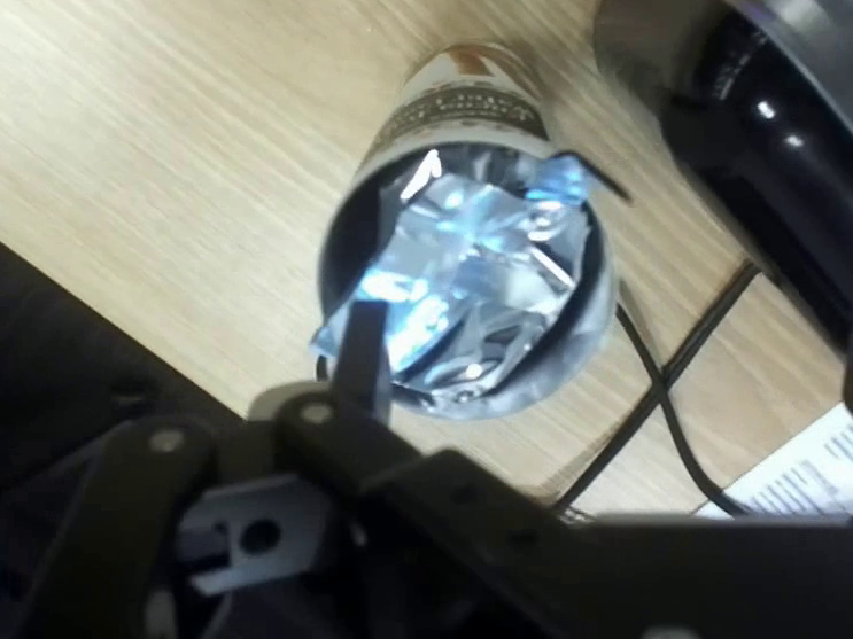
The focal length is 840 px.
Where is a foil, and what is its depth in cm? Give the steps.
Position in the image: (486, 221)
Endpoints: (411, 391), (519, 152)
Span in the image = sqrt((519 - 411)**2 + (391 - 152)**2) = 262 px
Real span ~ 6.2 cm
Distance from the camera = focal length * real span / span in the image = 840 * 6.2 / 262 = 19.9 cm
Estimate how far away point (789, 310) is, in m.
0.403
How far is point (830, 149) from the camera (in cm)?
19.0
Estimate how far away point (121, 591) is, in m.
0.082
